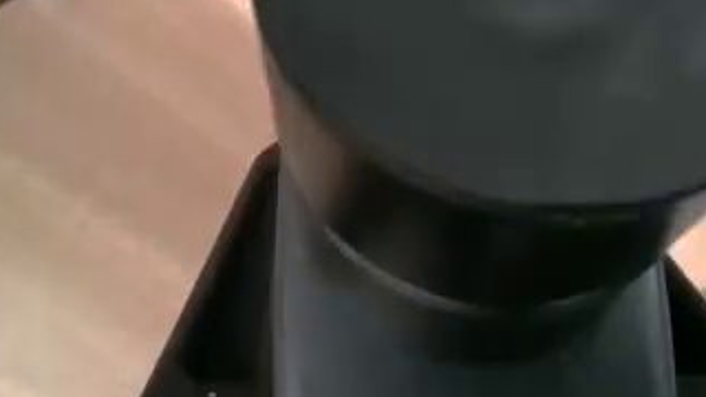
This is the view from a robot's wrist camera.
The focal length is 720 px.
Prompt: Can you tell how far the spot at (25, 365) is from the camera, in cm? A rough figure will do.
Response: about 38 centimeters

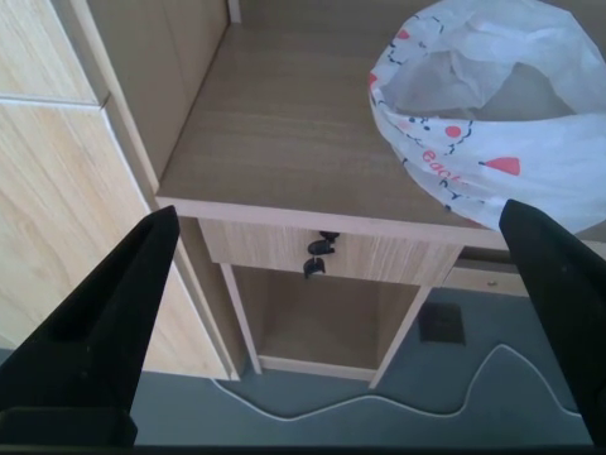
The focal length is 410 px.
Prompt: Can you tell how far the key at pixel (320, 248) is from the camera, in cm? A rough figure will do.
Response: about 45 centimeters

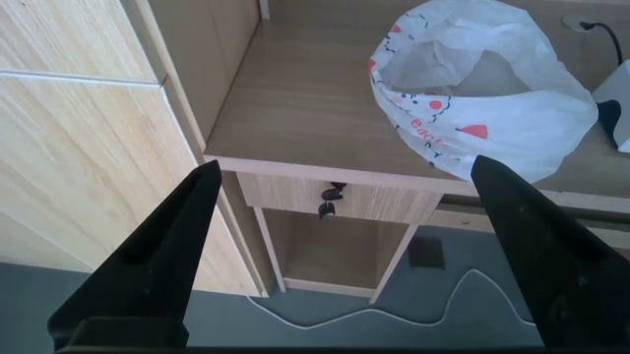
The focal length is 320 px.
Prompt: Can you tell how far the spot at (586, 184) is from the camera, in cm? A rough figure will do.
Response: about 40 centimeters

